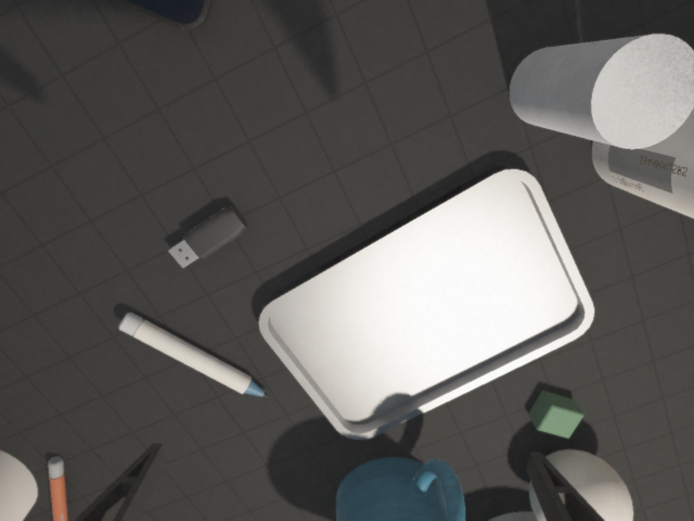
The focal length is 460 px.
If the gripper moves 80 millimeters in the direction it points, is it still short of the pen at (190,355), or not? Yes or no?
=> yes
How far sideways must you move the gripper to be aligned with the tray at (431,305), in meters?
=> right: 0.046 meters
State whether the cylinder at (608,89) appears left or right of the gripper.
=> right
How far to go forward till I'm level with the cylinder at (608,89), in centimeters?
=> 5.9 centimeters
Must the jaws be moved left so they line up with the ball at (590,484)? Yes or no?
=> no
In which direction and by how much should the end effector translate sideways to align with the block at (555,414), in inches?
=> right: 4.9 inches
